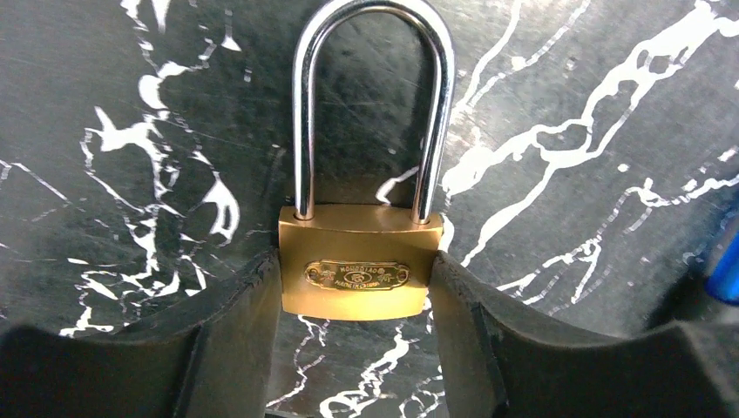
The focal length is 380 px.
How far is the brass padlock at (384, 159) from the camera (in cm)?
12.3
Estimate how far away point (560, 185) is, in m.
0.14
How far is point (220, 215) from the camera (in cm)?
13.8
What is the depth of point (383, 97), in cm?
11.5
